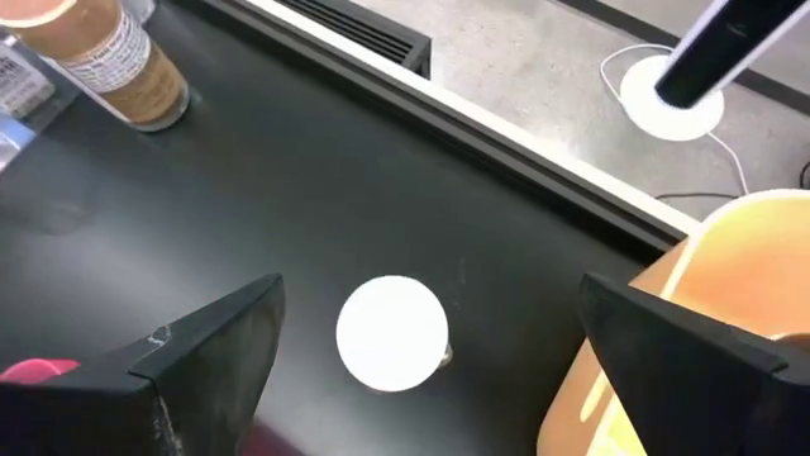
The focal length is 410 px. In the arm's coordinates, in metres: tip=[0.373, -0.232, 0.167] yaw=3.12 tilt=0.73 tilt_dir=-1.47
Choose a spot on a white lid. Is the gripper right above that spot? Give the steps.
White lid: pixel (394, 332)
Where the gripper would land: (445, 323)
Error right in the image ≈ -0.021 m
Error up in the image ≈ -0.003 m
Image right, in the arm's axes = (cos(yaw), sin(yaw)) = (cos(3.12), sin(3.12)) = (-1.000, 0.022)
Image up, in the arm's axes = (-sin(yaw), cos(yaw)) = (-0.022, -1.000)
Move = error right × image right + error up × image up = -0.021 × (-1.000, 0.022) + (-0.003) × (-0.022, -1.000) = (0.021, 0.003) m
Target = tip + move = (0.373, -0.232) + (0.021, 0.003) = (0.394, -0.229) m
Length of the move = √(0.021² + 0.003²) = 0.021 m
Lined up (within 0.02 m)? 0.021 ≥ 0.02, so no
